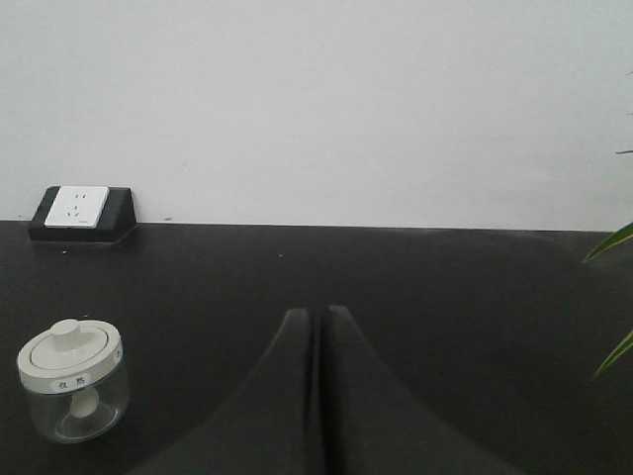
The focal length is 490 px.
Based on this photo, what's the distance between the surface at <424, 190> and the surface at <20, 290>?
Approx. 25.3 in.
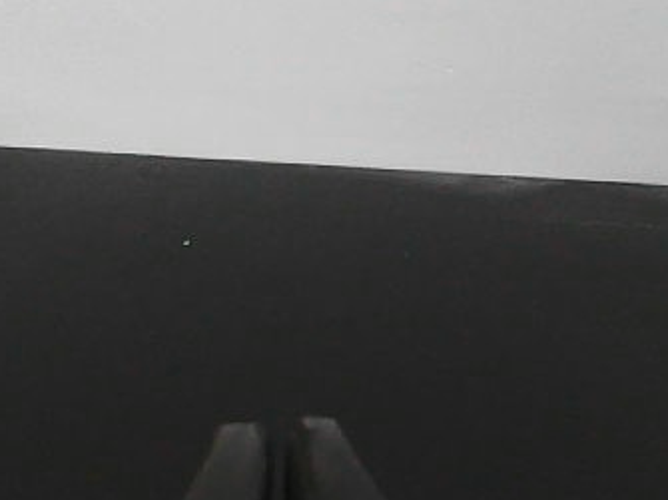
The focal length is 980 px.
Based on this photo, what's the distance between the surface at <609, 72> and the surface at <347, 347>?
Approx. 12.9 in.
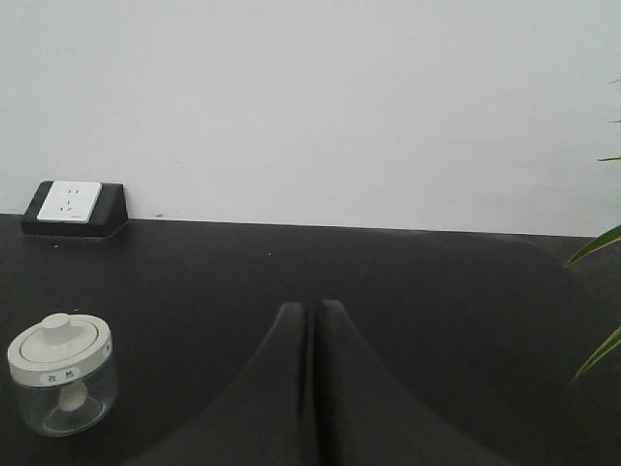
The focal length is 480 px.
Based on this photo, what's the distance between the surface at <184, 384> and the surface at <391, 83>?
Approx. 22.0 in.
